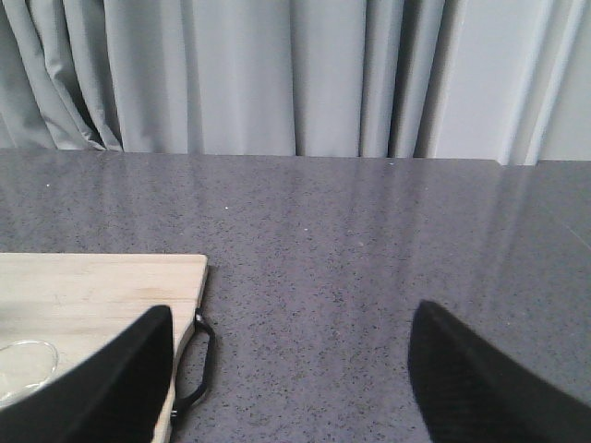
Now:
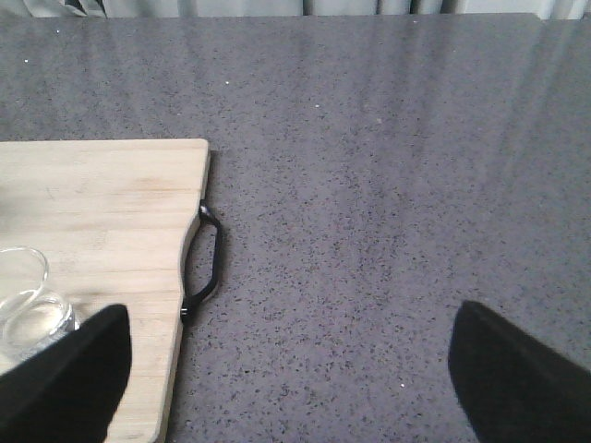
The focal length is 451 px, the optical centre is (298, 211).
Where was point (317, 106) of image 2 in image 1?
[305, 230]
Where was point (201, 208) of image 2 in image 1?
[197, 316]
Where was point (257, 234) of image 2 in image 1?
[247, 343]
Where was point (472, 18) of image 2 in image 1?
[440, 162]
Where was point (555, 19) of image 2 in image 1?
[513, 165]
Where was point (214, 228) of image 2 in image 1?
[207, 336]
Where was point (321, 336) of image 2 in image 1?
[305, 442]
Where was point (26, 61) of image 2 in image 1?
[47, 185]
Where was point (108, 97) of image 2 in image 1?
[119, 217]
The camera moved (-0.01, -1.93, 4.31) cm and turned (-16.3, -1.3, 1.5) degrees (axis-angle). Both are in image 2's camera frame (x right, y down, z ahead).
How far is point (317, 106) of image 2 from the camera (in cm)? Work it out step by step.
Match in image 1: (305, 230)
Lens distortion: small
With the camera's turn undone = (305, 230) rotated by (16.3, 1.3, -1.5) degrees = (314, 99)
Disparity in y = 99 - 106 = -7 px, too small to triangulate
Depth ≈ 51.4 cm
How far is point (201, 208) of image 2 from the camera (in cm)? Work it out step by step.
Match in image 1: (197, 316)
Lens distortion: small
With the camera's turn undone = (197, 316) rotated by (16.3, 1.3, -1.5) degrees = (211, 188)
Disparity in y = 188 - 208 = -20 px
Pixels from centre = 188 - 211 = -23 px
Depth = (focal length · move down - pixels from centre · move ahead) / disparity = (451 · (-1.93) - (-23) · 4.31) / (-20) = (-870.43 - (-99.13)) / (-20) = -771.3 / (-20) = 38.6 cm
